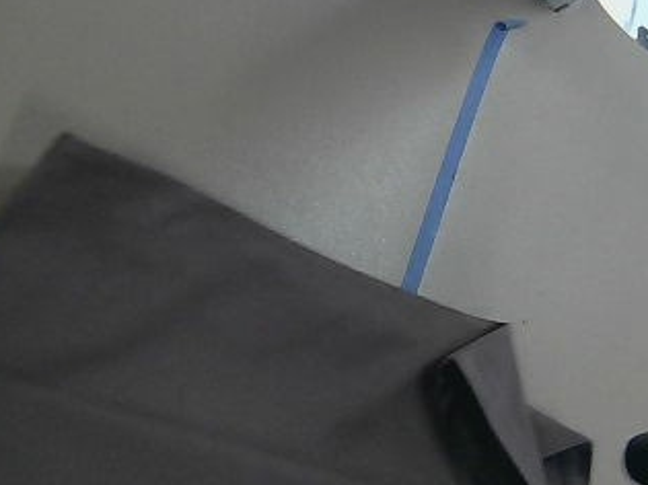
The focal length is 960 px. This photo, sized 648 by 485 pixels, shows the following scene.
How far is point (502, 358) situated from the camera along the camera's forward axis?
50.6cm

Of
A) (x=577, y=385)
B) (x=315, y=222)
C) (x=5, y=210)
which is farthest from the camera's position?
(x=577, y=385)

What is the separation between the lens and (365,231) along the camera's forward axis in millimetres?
483

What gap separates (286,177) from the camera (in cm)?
46.7

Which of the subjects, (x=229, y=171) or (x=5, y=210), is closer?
(x=5, y=210)

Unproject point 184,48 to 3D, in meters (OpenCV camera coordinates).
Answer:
(-0.065, -0.090, 0.456)

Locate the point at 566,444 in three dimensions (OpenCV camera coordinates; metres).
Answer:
(0.133, 0.111, 0.514)

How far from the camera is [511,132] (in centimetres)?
54.9

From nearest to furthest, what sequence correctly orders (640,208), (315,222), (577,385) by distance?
(315,222), (577,385), (640,208)

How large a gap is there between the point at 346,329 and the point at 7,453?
0.168 meters

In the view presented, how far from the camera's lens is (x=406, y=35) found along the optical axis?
0.525 meters

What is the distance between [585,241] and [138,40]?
0.911ft

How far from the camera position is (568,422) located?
0.521 metres

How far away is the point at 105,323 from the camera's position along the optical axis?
405 mm

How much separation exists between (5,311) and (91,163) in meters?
0.076

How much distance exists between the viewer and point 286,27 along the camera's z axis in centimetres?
48.8

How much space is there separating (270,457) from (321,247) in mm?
105

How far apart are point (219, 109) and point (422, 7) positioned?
0.146 metres

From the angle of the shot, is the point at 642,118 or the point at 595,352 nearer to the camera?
the point at 595,352

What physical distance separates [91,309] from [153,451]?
0.065 meters

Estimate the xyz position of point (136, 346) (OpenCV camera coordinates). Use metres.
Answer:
(-0.080, 0.045, 0.409)

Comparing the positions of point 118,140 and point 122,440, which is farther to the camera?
point 118,140

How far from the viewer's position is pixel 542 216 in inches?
21.52
